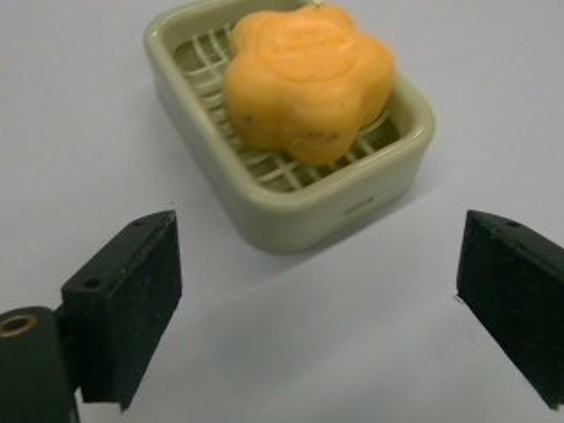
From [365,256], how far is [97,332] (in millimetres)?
109

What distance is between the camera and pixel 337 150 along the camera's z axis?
13.8 centimetres

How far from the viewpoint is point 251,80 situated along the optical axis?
0.428ft

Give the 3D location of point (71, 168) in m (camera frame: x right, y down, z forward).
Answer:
(-0.095, -0.020, 0.172)

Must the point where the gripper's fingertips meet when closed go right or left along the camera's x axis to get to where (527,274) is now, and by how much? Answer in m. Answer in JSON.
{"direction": "right", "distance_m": 0.040}

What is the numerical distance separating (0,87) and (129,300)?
0.19m

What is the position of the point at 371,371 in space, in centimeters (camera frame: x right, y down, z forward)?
(3.1, 5.5, 13.2)

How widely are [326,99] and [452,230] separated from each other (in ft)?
0.26

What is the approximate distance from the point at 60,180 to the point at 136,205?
0.126 feet

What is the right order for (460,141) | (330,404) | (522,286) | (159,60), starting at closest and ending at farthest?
1. (522,286)
2. (330,404)
3. (159,60)
4. (460,141)

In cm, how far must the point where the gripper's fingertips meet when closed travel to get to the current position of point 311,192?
2.2

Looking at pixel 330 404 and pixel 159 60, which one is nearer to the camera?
pixel 330 404

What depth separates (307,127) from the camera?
131 millimetres

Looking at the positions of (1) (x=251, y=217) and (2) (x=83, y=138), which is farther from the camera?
(2) (x=83, y=138)

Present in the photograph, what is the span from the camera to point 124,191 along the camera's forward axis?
166mm

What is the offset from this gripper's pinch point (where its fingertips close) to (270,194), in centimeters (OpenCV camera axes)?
(-1.2, -1.3, 1.6)

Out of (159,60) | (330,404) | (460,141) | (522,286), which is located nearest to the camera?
(522,286)

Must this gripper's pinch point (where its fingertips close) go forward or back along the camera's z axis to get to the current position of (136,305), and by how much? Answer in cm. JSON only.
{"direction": "back", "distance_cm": 3.9}

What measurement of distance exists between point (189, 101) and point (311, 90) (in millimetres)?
51

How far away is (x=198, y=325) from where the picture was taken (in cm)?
13.9

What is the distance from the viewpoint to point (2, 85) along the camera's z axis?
19.6 cm

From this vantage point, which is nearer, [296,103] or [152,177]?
[296,103]

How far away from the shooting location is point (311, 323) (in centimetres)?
14.0

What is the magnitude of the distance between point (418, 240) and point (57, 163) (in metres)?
0.16

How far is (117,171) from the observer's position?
171 mm

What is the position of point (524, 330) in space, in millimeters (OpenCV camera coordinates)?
(49, 24, 77)

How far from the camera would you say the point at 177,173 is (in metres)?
0.17
